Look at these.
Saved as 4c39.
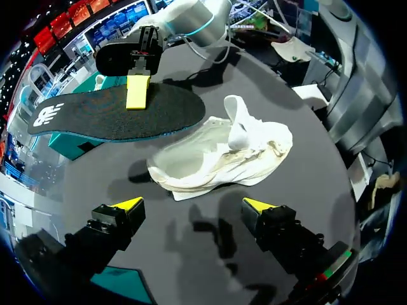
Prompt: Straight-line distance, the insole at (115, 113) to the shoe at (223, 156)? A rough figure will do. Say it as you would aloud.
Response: Fourteen centimetres.

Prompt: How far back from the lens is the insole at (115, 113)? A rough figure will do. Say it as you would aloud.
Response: Eleven centimetres.

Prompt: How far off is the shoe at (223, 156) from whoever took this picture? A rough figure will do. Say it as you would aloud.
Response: Seventeen centimetres.

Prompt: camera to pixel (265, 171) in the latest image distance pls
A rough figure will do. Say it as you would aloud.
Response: Twenty-three centimetres.

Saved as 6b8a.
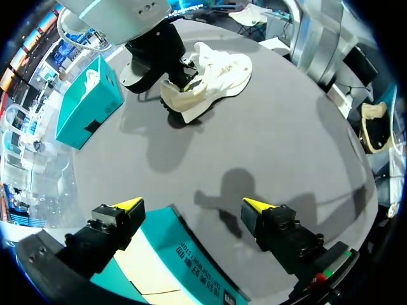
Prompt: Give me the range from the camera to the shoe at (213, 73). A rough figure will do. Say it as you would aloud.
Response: Twenty-six centimetres.

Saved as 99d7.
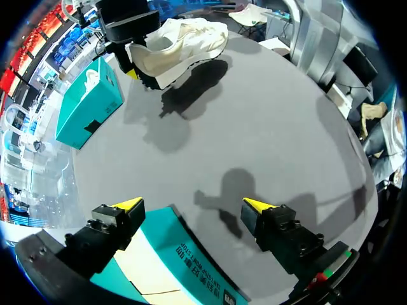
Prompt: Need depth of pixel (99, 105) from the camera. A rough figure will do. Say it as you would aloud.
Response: Thirty-five centimetres.

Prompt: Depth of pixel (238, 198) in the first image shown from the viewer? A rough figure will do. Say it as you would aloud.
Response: Twenty-five centimetres.

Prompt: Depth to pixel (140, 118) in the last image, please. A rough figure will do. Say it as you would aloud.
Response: Thirty-eight centimetres.

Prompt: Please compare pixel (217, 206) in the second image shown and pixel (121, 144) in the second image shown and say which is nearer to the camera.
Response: Pixel (217, 206) in the second image shown.

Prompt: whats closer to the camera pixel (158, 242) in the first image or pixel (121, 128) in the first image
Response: Pixel (121, 128) in the first image.

